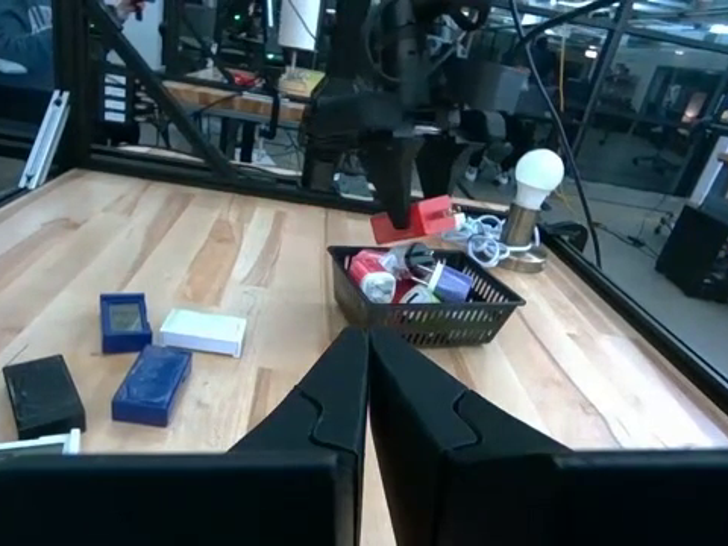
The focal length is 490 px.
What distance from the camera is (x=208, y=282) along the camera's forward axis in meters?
0.474

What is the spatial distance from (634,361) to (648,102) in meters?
4.517

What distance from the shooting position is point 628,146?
4365 mm

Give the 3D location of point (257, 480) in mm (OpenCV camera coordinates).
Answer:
(-8, 14, 34)

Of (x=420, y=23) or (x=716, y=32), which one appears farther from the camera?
(x=716, y=32)

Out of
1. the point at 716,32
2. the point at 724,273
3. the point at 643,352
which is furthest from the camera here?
the point at 716,32

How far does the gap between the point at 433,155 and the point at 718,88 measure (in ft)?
15.649

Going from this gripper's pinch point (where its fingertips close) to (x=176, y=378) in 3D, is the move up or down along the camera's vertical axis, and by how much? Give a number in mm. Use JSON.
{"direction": "down", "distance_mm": 51}

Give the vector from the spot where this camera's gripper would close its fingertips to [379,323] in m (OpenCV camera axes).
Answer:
(0.009, 0.023, 0.293)

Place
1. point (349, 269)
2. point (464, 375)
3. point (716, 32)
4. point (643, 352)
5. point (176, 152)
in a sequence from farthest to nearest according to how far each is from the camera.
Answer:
1. point (716, 32)
2. point (176, 152)
3. point (643, 352)
4. point (349, 269)
5. point (464, 375)

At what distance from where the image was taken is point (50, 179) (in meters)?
0.644

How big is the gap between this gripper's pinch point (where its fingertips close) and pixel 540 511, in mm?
72

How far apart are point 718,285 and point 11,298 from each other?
3.685 metres

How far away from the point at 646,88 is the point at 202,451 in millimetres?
4864

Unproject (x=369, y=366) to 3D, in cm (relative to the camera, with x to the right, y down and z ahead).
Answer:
(0.1, 1.7, 8.9)

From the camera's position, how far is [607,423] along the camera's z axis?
1.317 feet

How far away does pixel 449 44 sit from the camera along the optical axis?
15.10 inches

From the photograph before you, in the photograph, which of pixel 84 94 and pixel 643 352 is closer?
pixel 643 352

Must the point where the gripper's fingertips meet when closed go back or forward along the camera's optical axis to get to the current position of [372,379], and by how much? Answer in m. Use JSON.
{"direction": "back", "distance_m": 0.019}

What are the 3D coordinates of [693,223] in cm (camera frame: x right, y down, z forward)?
(208.7, -31.3, 325.8)

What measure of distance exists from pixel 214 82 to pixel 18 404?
1703mm

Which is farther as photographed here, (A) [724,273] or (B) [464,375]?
(A) [724,273]

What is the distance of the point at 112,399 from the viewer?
290mm

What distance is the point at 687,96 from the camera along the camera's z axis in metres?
4.153

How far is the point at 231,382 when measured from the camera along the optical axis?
1.151ft

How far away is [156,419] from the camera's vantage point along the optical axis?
0.964 feet

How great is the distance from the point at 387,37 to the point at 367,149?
0.088m
